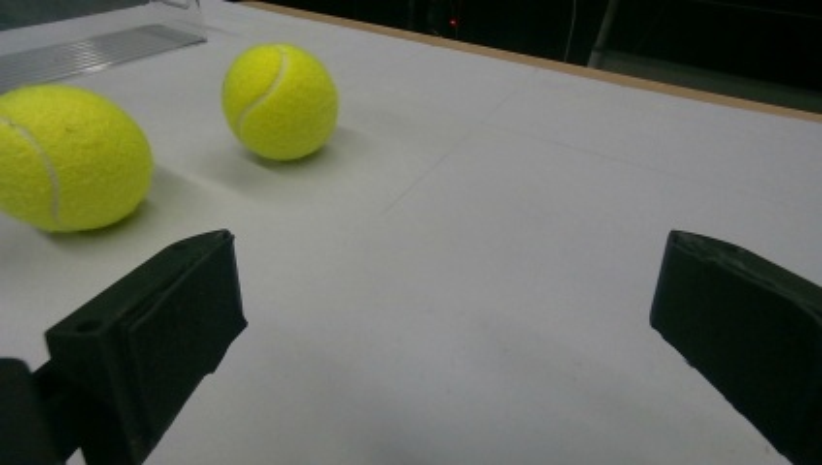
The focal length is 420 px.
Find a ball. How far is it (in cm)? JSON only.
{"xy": [76, 152], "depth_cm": 17.4}
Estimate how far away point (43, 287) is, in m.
0.177
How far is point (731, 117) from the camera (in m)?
0.341
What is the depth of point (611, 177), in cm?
26.5
